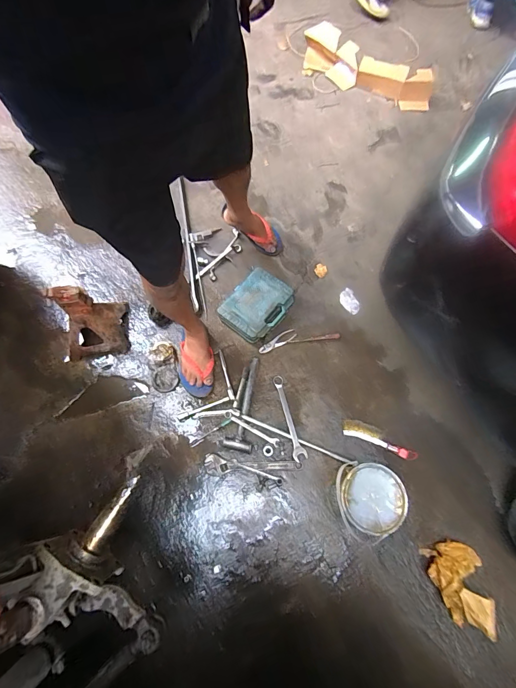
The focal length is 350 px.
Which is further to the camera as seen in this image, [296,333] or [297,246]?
[297,246]

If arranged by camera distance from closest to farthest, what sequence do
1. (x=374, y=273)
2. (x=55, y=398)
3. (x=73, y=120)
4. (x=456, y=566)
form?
(x=73, y=120)
(x=456, y=566)
(x=55, y=398)
(x=374, y=273)

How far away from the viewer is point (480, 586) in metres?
0.936

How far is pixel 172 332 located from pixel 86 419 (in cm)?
38.1

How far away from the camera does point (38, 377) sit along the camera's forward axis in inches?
43.58

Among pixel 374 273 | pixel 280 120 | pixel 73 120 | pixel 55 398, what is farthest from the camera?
pixel 280 120

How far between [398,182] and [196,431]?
4.066ft

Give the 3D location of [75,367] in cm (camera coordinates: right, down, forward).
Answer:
(-59.8, 7.6, 112.9)

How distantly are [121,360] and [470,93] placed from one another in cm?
192.4

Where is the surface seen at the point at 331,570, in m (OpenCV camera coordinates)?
(0.204, 0.625, 0.954)

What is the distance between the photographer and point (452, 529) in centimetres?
97.5

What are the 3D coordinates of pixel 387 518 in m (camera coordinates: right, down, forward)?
(0.311, 0.419, 0.830)

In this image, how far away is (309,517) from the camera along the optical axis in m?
1.001

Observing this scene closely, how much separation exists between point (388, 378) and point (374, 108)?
4.033 feet

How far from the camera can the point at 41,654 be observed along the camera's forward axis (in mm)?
520

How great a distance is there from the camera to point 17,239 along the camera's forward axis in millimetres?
1274

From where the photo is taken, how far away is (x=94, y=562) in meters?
0.555

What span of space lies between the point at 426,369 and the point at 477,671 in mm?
798

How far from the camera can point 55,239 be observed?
4.201 ft

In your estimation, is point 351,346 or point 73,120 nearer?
point 73,120

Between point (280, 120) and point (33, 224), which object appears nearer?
point (33, 224)

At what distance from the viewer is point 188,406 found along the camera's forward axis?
1.095 meters

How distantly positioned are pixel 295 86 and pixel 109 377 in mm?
1530
